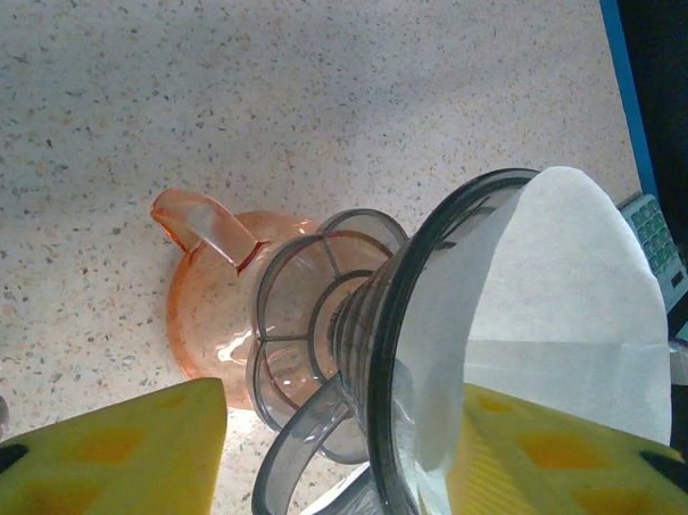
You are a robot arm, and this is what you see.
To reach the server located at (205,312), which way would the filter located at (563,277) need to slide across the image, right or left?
left
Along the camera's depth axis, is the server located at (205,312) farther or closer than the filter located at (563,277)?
farther
